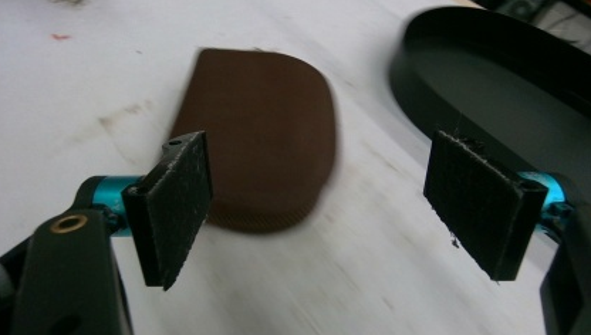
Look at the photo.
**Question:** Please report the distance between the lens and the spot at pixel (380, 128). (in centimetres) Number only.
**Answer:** 20.5

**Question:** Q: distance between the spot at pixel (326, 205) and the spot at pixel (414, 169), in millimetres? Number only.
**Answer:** 63

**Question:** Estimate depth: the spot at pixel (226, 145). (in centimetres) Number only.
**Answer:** 14.4

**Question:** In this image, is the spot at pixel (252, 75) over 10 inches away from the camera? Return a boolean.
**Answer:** false

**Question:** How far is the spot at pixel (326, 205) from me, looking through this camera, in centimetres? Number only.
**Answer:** 16.5

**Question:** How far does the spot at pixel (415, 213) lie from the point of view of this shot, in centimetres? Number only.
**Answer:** 16.9

